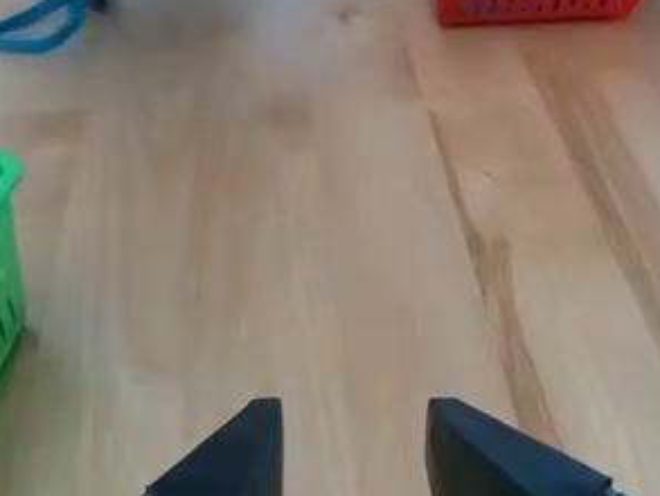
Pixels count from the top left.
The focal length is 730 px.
The z-distance from the camera to the surface at (341, 418) is 20.1 centimetres.
The surface at (16, 71) appears at a camera distance of 32.9 centimetres.
The picture puts the surface at (82, 222) at a depth of 25.9 centimetres.
The nearer to the camera, of the surface at (201, 64) and the surface at (442, 188), is the surface at (442, 188).
The distance from the camera to the surface at (194, 481) is 7.5 centimetres.
From the lens, the surface at (149, 449) is about 19.4 centimetres away.
